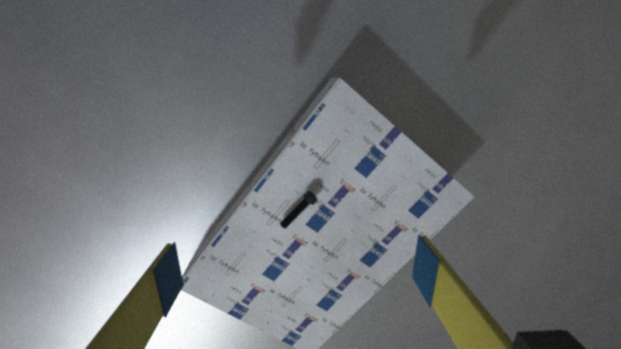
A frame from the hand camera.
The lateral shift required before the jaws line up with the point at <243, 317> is 45 millimeters left.
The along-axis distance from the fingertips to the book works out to 63 millimeters.
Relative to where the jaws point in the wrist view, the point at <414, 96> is 66 millimeters up.
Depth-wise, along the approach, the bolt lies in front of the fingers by 55 millimeters.
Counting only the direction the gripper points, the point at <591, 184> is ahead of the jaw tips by 100 millimeters.
